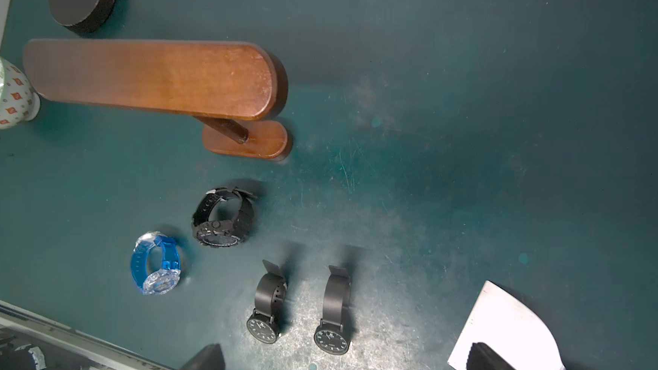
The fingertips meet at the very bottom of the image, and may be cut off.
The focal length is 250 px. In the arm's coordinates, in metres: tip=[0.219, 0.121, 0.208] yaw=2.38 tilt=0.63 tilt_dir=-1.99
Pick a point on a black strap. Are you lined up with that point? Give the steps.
Black strap: at (338, 291)
Where the gripper would land if lowered vertically: (385, 286)
Error right in the picture ≈ -0.047 m
Error up in the picture ≈ -0.002 m
Picture right, in the arm's axes = (cos(yaw), sin(yaw)) = (cos(2.38), sin(2.38)) = (-0.724, 0.690)
Picture up, in the arm's axes = (-sin(yaw), cos(yaw)) = (-0.690, -0.724)
Move = error right · picture right + error up · picture up = -0.047 · (-0.724, 0.690) + (-0.002) · (-0.690, -0.724) = (0.035, -0.031) m
Goal = tip + move = (0.219, 0.121) + (0.035, -0.031) = (0.254, 0.090) m
Length of the move = √(0.035² + (-0.031)²) = 0.047 m
Lined up (within 0.02 m)? 0.047 ≥ 0.02, so no
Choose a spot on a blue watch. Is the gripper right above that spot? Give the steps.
Blue watch: at (157, 283)
Where the gripper would land if lowered vertically: (385, 286)
Error right in the picture ≈ -0.284 m
Error up in the picture ≈ -0.004 m
Picture right, in the arm's axes = (cos(yaw), sin(yaw)) = (cos(2.38), sin(2.38)) = (-0.724, 0.690)
Picture up, in the arm's axes = (-sin(yaw), cos(yaw)) = (-0.690, -0.724)
Move = error right · picture right + error up · picture up = -0.284 · (-0.724, 0.690) + (-0.004) · (-0.690, -0.724) = (0.208, -0.193) m
Goal = tip + move = (0.219, 0.121) + (0.208, -0.193) = (0.427, -0.072) m
Length of the move = √(0.208² + (-0.193)²) = 0.284 m
Lined up (within 0.02 m)? 0.284 ≥ 0.02, so no
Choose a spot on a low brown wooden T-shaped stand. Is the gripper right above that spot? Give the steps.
Low brown wooden T-shaped stand: at (217, 81)
Where the gripper would land if lowered vertically: (385, 286)
Error right in the picture ≈ -0.106 m
Error up in the picture ≈ 0.149 m
Picture right, in the arm's axes = (cos(yaw), sin(yaw)) = (cos(2.38), sin(2.38)) = (-0.724, 0.690)
Picture up, in the arm's axes = (-sin(yaw), cos(yaw)) = (-0.690, -0.724)
Move = error right · picture right + error up · picture up = -0.106 · (-0.724, 0.690) + 0.149 · (-0.690, -0.724) = (-0.026, -0.181) m
Goal = tip + move = (0.219, 0.121) + (-0.026, -0.181) = (0.193, -0.060) m
Length of the move = √((-0.026)² + (-0.181)²) = 0.183 m
Lined up (within 0.02 m)? 0.183 ≥ 0.02, so no
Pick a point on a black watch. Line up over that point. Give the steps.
Black watch: at (220, 233)
Where the gripper would land if lowered vertically: (385, 286)
Error right in the picture ≈ -0.184 m
Error up in the picture ≈ 0.054 m
Picture right, in the arm's axes = (cos(yaw), sin(yaw)) = (cos(2.38), sin(2.38)) = (-0.724, 0.690)
Picture up, in the arm's axes = (-sin(yaw), cos(yaw)) = (-0.690, -0.724)
Move = error right · picture right + error up · picture up = -0.184 · (-0.724, 0.690) + 0.054 · (-0.690, -0.724) = (0.096, -0.166) m
Goal = tip + move = (0.219, 0.121) + (0.096, -0.166) = (0.315, -0.045) m
Length of the move = √(0.096² + (-0.166)²) = 0.192 m
Lined up before moving (within 0.02 m)? 0.192 ≥ 0.02, so no
